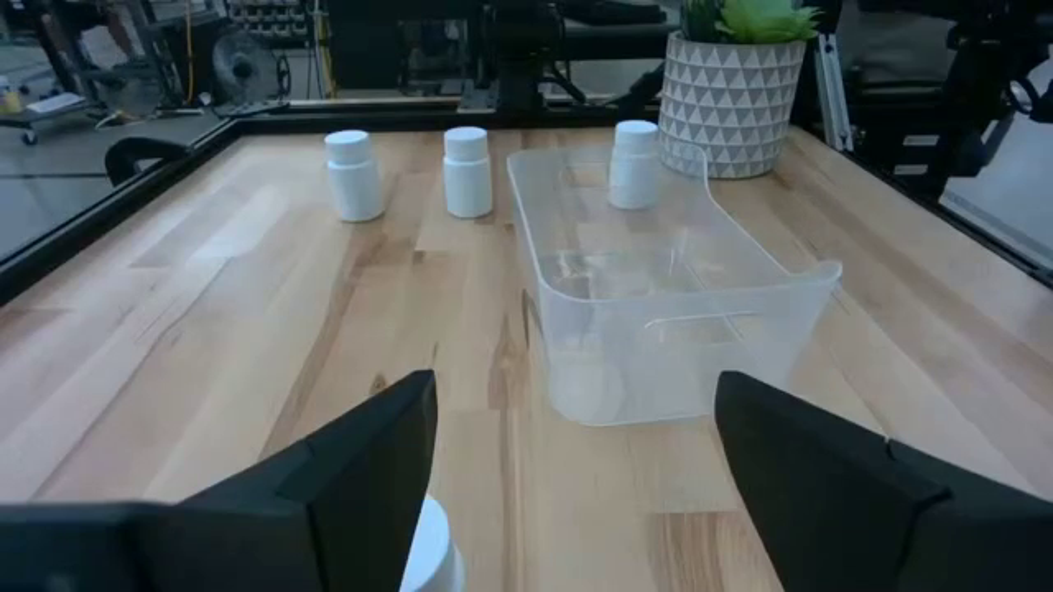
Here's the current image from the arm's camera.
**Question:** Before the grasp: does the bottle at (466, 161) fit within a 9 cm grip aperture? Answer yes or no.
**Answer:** yes

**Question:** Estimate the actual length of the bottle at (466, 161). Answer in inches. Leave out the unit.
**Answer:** 3.2

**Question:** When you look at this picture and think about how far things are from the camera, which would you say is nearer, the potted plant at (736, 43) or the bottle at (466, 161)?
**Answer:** bottle

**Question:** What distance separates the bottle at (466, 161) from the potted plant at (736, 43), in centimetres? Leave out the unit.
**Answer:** 33.7

